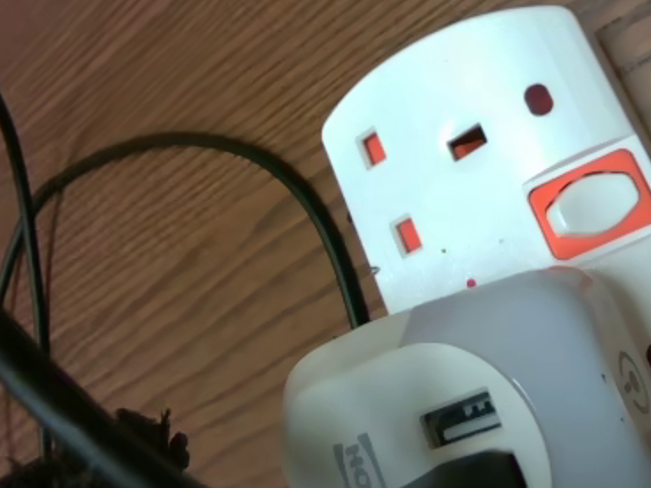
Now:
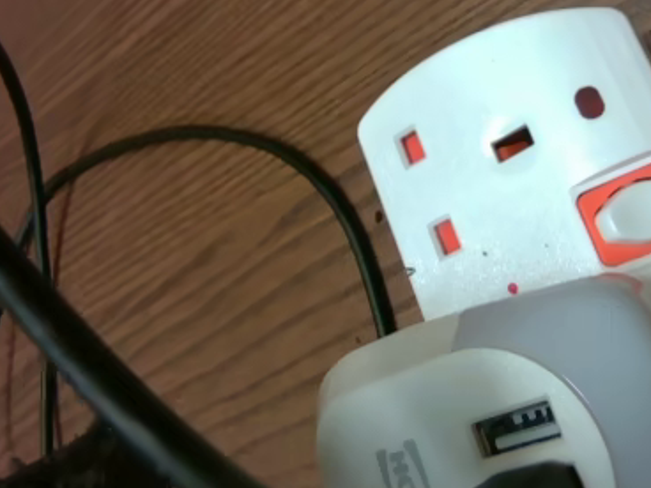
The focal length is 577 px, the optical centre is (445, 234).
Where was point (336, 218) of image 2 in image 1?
[310, 219]
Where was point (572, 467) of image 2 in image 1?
[511, 455]
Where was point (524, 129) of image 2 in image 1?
[478, 128]
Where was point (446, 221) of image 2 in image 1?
[407, 220]
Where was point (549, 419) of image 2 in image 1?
[492, 410]
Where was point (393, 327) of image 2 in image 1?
[368, 325]
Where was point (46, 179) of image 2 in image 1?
[34, 190]
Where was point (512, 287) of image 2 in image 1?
[470, 282]
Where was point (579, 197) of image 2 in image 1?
[531, 192]
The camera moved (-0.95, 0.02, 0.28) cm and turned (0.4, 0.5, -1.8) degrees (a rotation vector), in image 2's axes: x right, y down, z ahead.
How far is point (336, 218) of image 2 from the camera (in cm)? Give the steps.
In image 1: (310, 219)
Lens distortion: small
Corrected for the turn = (310, 219) rotated by (-0.4, -0.5, 1.8) degrees = (305, 219)
Disparity in x = 305 - 336 = -31 px
Pixels from centre = 305 - 445 = -140 px
Depth = (focal length * move right - pixels from centre * move ahead) / disparity = (577 * (-0.95) - (-140) * 0.28) / (-31) = (-548.15 - (-39.2)) / (-31) = -508.95 / (-31) = 16.4 cm
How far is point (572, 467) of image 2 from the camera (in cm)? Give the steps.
In image 1: (511, 455)
Lens distortion: small
Corrected for the turn = (511, 455) rotated by (-0.4, -0.5, 1.8) degrees = (499, 461)
Disparity in x = 499 - 572 = -73 px
Pixels from centre = 499 - 445 = 54 px
Depth = (focal length * move right - pixels from centre * move ahead) / disparity = (577 * (-0.95) - 54 * 0.28) / (-73) = (-548.15 - 15.12) / (-73) = -563.27 / (-73) = 7.7 cm
